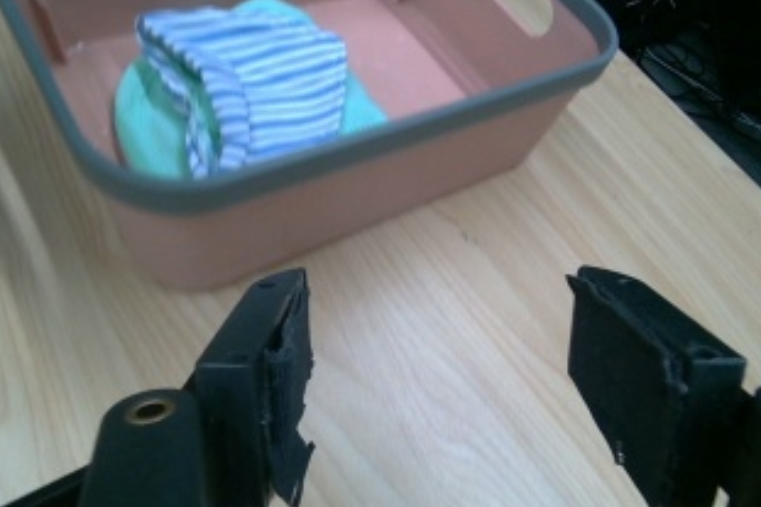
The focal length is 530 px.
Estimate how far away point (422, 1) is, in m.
0.387
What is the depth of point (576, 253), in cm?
31.7
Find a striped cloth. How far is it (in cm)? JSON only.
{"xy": [253, 64], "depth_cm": 29.0}
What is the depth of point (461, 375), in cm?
25.8
